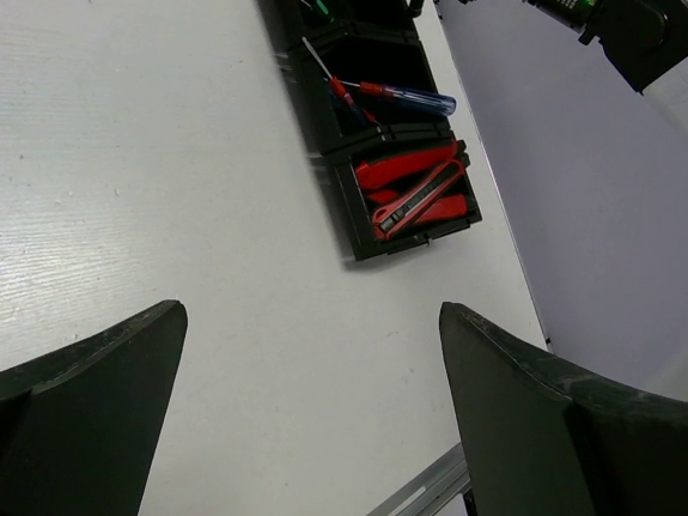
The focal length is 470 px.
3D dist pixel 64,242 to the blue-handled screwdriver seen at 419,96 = 41.3 centimetres
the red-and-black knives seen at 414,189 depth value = 53.5 centimetres
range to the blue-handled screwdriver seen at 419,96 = 56.3 centimetres
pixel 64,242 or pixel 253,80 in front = pixel 64,242
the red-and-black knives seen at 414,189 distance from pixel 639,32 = 24.3 centimetres
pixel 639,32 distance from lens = 36.9 centimetres
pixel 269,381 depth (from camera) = 42.8 centimetres
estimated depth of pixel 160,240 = 39.1 centimetres
